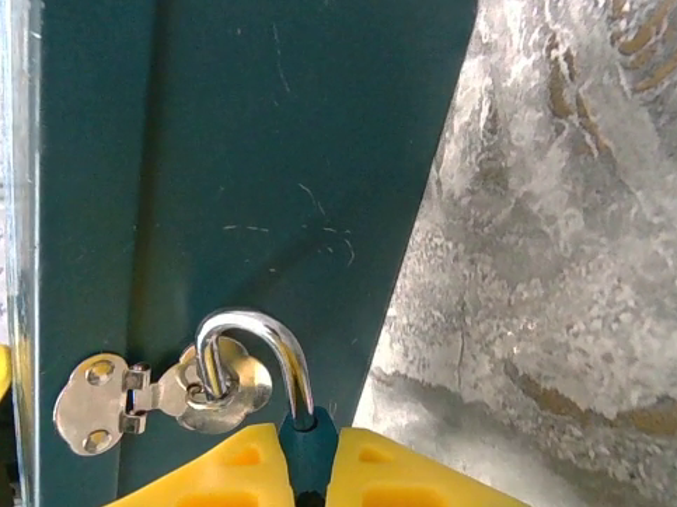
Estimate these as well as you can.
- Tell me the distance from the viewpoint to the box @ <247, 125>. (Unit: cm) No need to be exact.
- Around 9 centimeters
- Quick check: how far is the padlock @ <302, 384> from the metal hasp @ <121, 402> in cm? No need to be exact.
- Around 4 centimeters
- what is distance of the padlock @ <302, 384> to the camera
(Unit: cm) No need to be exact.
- Around 10 centimeters
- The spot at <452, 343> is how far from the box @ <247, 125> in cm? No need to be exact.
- Around 6 centimeters
